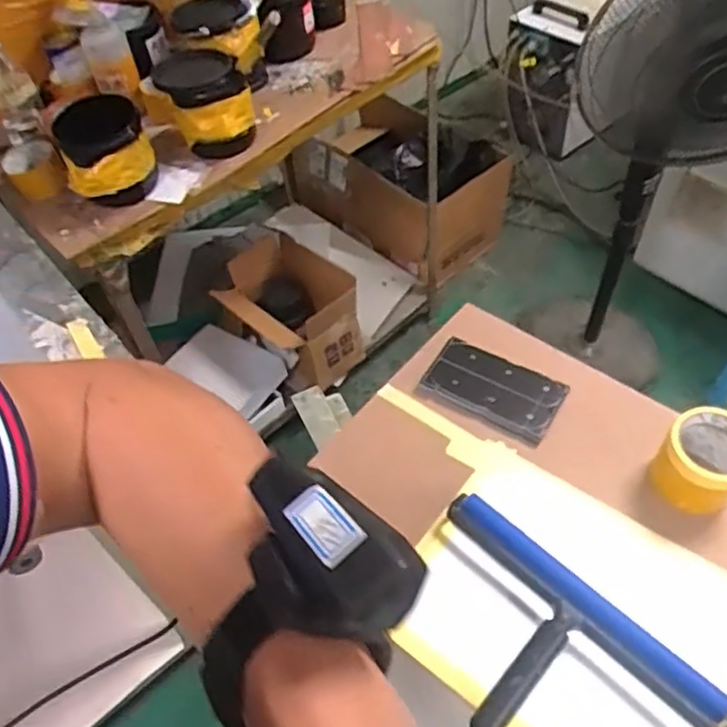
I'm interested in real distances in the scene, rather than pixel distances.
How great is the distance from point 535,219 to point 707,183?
706 mm

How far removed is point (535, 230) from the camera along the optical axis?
2.236m

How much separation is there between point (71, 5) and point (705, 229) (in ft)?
4.946

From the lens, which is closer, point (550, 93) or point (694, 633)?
point (694, 633)

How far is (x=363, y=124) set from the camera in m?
2.121

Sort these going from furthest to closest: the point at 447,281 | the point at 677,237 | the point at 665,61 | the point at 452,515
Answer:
the point at 447,281, the point at 677,237, the point at 665,61, the point at 452,515

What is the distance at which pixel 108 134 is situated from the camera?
91.6 centimetres

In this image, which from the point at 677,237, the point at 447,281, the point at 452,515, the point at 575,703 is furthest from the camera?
the point at 447,281

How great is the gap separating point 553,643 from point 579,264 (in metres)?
1.676

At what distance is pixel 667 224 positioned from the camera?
1.800 meters

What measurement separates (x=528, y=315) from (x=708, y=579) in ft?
4.628

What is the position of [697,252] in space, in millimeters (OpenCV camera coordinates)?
(885, -296, 1775)

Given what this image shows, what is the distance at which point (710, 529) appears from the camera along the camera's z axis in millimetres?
747

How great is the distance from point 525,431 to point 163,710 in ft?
2.927

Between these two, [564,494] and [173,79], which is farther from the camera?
[173,79]

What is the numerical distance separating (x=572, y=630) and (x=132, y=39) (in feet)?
3.313

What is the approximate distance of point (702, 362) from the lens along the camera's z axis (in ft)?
6.914

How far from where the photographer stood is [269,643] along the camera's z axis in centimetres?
21.8

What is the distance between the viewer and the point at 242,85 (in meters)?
1.012

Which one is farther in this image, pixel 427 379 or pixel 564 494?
pixel 427 379

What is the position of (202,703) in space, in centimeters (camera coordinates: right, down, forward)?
(-29.2, 61.6, 121.3)

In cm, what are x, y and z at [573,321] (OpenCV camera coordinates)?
(64.3, -12.9, 205.2)

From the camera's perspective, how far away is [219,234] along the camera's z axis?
202.9 cm
